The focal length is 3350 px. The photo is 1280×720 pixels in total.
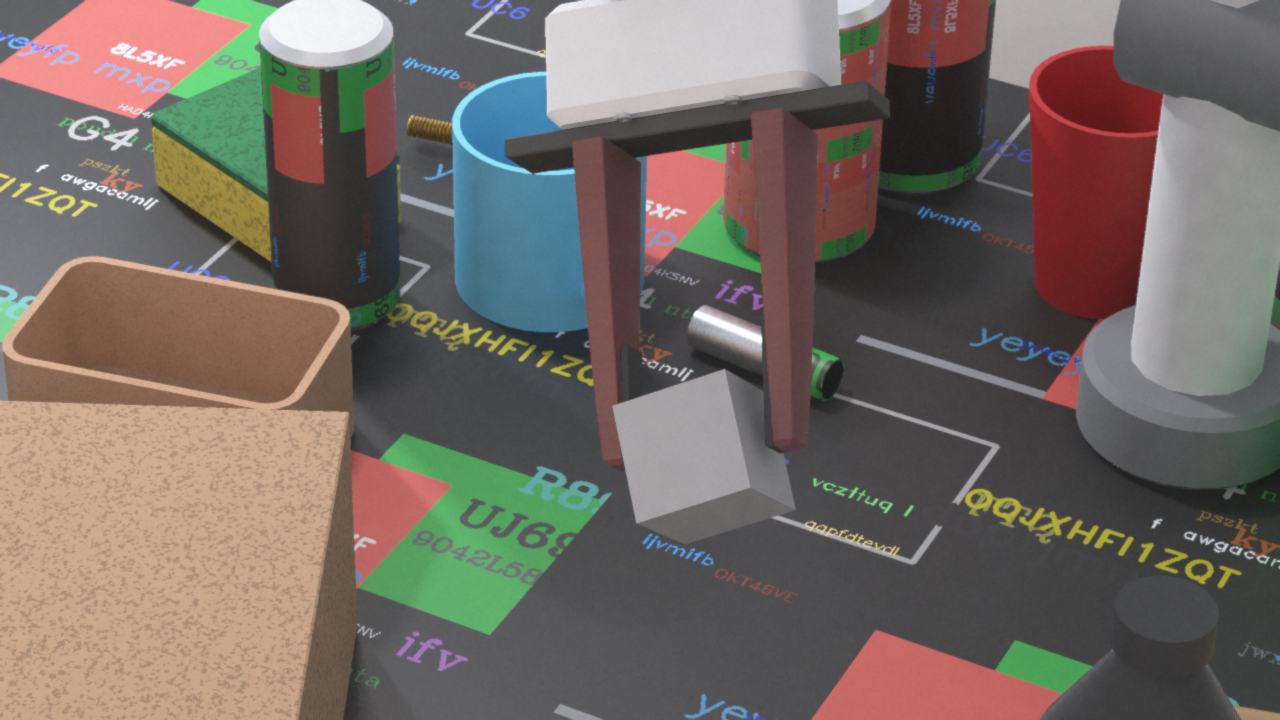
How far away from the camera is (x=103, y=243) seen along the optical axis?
1.435m

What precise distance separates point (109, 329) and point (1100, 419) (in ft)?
1.303

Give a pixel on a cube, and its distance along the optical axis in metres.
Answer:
(701,458), 0.927 metres

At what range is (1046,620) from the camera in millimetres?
1244

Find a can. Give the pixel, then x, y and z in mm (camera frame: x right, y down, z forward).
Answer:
(332, 154), at (-122, -82, 1330)

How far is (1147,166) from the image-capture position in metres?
1.351

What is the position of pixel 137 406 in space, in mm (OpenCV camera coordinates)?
(-177, 16, 1176)

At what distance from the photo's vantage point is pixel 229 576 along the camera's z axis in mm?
1101

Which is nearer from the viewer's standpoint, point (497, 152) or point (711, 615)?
point (711, 615)

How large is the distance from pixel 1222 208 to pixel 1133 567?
0.460 feet

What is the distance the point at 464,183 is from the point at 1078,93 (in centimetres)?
26.1

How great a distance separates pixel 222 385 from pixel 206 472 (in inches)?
7.99

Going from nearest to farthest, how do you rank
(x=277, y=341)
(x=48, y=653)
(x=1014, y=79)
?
(x=48, y=653)
(x=277, y=341)
(x=1014, y=79)

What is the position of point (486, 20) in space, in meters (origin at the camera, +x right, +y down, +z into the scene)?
(-0.073, -0.162, 1.596)

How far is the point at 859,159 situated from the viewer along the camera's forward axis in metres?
1.406

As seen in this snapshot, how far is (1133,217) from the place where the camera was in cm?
136.8

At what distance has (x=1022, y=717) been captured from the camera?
3.937ft

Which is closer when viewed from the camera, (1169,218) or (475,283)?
(1169,218)

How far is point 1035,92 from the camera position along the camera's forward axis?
1.365m
